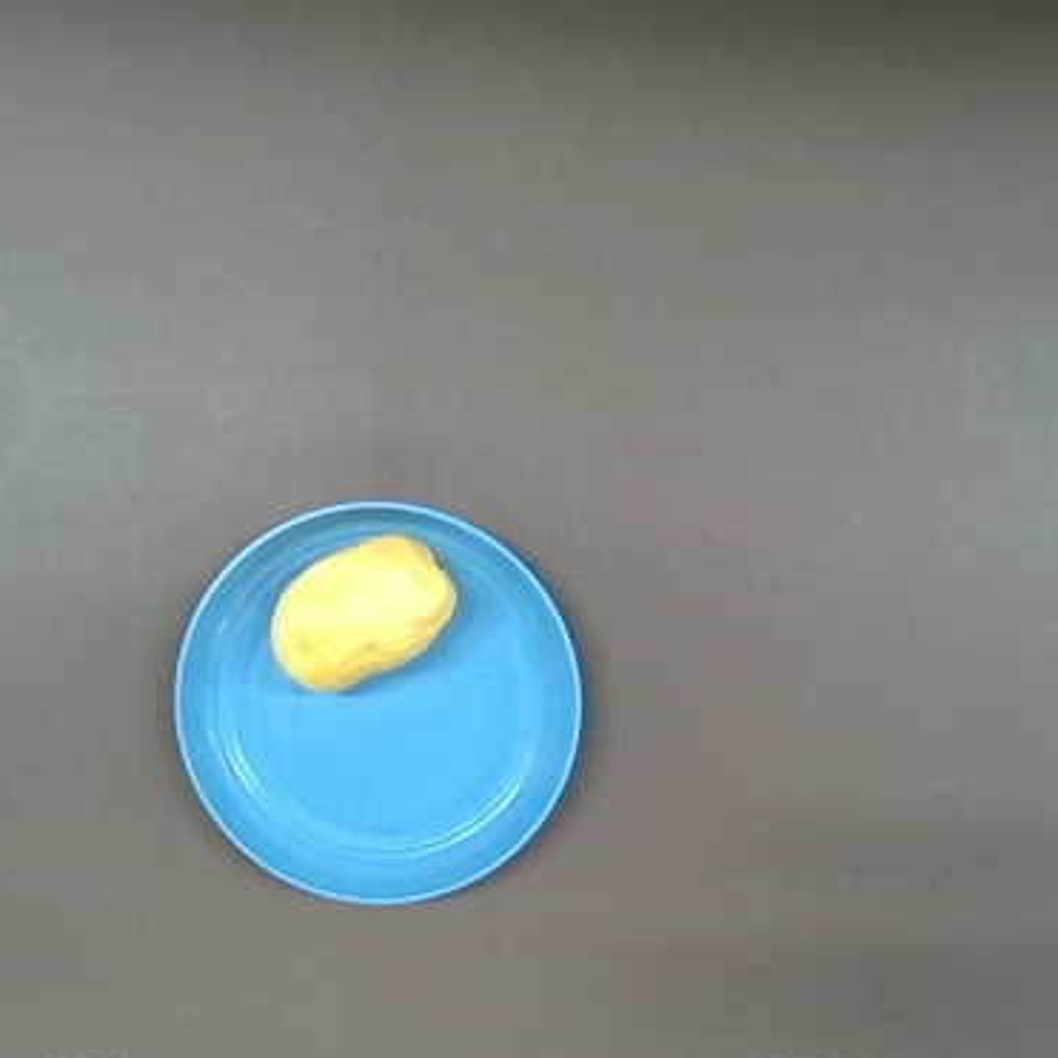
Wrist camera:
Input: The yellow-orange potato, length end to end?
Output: Around 0.088 m
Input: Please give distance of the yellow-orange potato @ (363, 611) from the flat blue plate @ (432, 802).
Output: Around 0.110 m
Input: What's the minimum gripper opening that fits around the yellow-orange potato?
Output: Around 0.058 m
